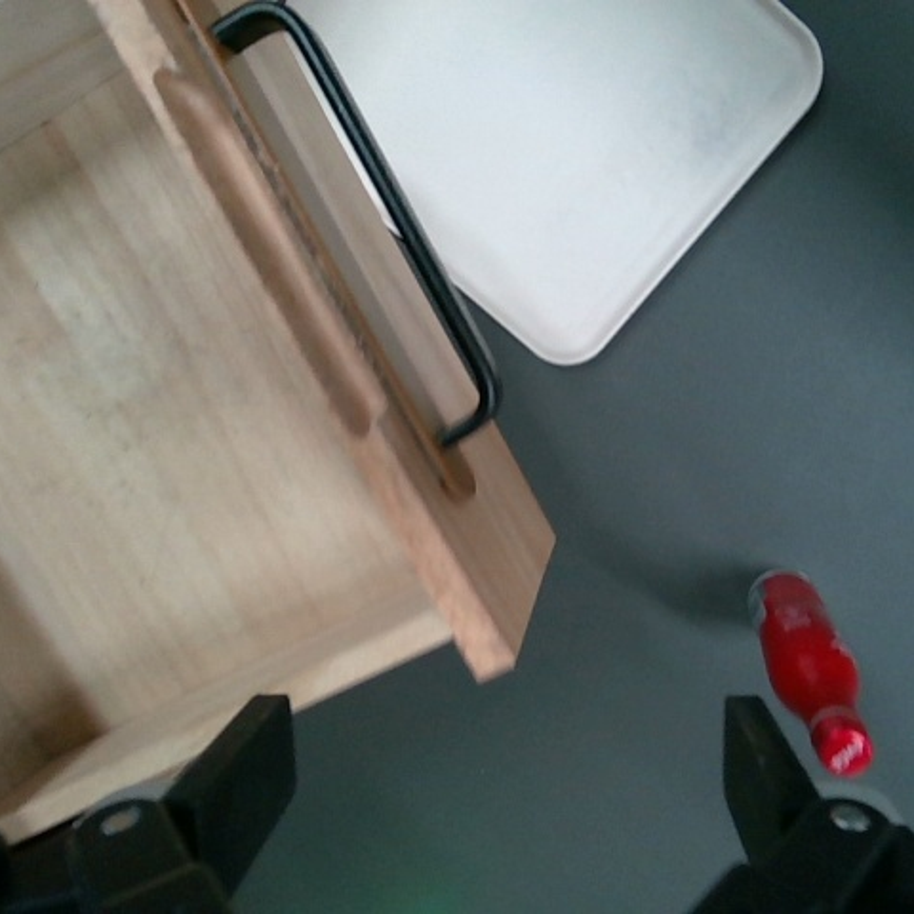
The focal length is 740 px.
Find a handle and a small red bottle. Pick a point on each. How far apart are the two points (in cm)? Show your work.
Handle: pixel (410, 233), depth ≈ 24.0 cm
Small red bottle: pixel (808, 671), depth ≈ 43.0 cm
Gap across the image ≈ 28.1 cm
Depth gap = 43.0 − 24.0 = 19.0 cm
Distance = √(gap across the image² + depth gap²) = √(28.1² + 19.0²) = 33.9 cm
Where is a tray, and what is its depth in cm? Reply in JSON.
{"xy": [576, 155], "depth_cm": 49.5}
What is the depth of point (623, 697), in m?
0.588
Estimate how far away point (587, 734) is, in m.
0.599
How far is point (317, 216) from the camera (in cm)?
25.9
